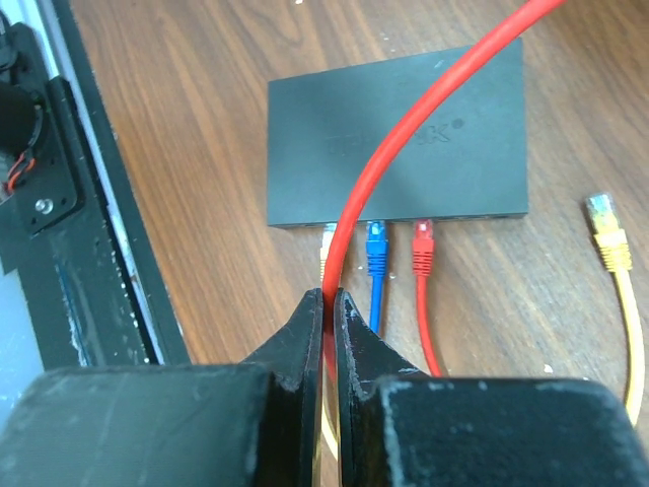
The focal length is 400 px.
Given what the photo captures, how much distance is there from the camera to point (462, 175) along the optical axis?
22.6 centimetres

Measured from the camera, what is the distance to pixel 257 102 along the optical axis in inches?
11.84

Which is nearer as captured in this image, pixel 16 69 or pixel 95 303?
pixel 95 303

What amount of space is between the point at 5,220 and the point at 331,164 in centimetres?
34.0

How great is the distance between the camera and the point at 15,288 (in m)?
0.37

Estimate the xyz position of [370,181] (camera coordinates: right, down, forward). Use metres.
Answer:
(0.012, -0.022, 0.128)

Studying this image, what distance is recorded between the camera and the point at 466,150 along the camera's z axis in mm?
226

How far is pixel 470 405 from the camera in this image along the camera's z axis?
0.03 meters

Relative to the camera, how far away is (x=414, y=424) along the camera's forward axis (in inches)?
1.23

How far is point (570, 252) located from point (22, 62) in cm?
49.0

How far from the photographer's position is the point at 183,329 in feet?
1.03

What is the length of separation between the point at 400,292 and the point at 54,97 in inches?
14.17

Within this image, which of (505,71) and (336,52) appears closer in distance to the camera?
(505,71)

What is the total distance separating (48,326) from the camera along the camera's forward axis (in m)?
0.35

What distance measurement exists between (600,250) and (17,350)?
476mm

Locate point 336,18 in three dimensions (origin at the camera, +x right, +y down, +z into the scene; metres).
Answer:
(0.003, -0.165, 0.283)

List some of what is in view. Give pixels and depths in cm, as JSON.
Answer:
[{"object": "blue plug", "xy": [375, 247], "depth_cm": 24.8}, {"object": "flat black switch", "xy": [345, 122], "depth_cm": 25.0}, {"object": "red plug", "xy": [423, 247], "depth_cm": 23.8}, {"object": "loose yellow plug", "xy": [607, 228], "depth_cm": 21.4}]

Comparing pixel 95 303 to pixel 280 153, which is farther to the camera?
pixel 95 303
